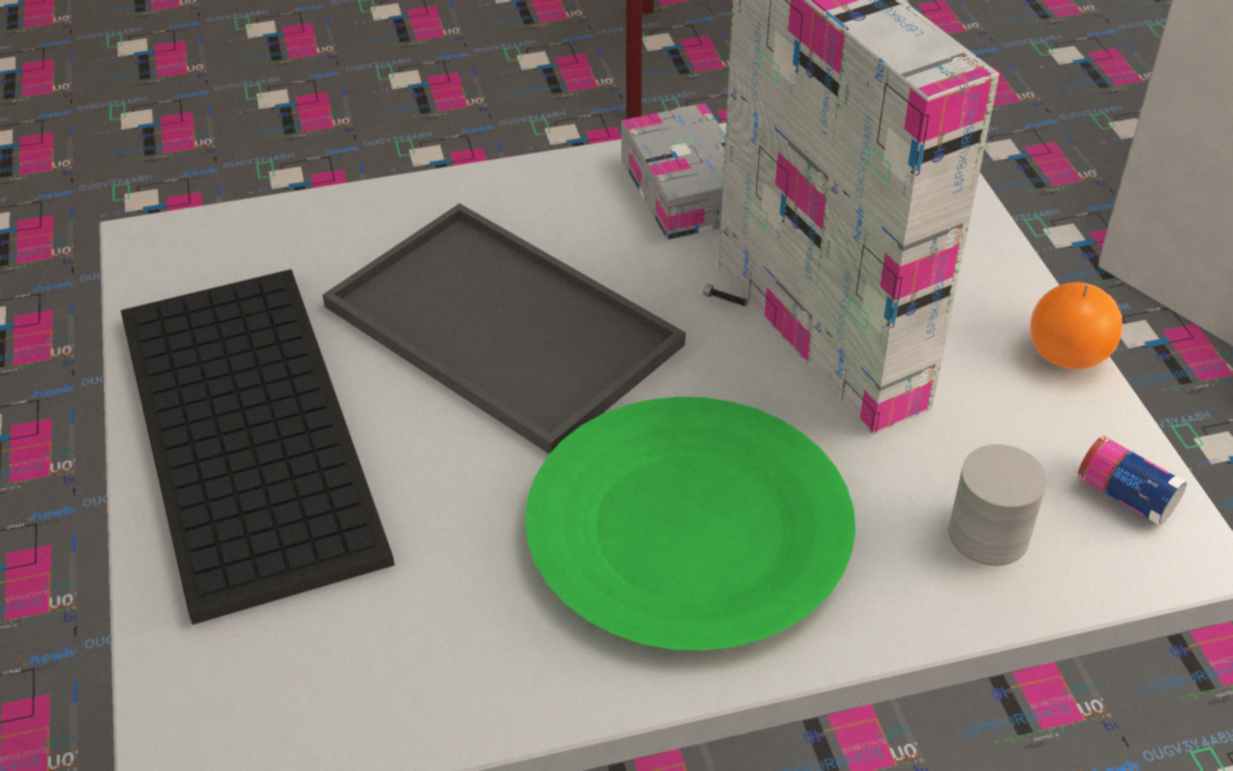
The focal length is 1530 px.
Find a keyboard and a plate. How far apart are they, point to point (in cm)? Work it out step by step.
Keyboard: at (250, 447), depth ≈ 103.9 cm
Plate: at (690, 523), depth ≈ 100.1 cm
Gap across the image ≈ 30.1 cm
Depth gap = 103.9 - 100.1 = 3.8 cm
Total distance = √(gap across the image² + depth gap²) = √(30.1² + 3.8²) = 30.3 cm
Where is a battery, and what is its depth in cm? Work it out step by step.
Location: (1132, 479)
Edge pixels: (1086, 453), (1176, 505)
Apparent span = √((1176 - 1086)² + (505 - 453)²) = 104 px
True span ≈ 6.5 cm
Depth = focal length × true span / apparent span = 1530 × 6.5 / 104 = 95.6 cm
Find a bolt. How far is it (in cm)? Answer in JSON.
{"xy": [723, 295], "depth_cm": 115.7}
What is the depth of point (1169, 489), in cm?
98.3
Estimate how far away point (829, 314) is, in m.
1.055
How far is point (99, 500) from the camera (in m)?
2.088
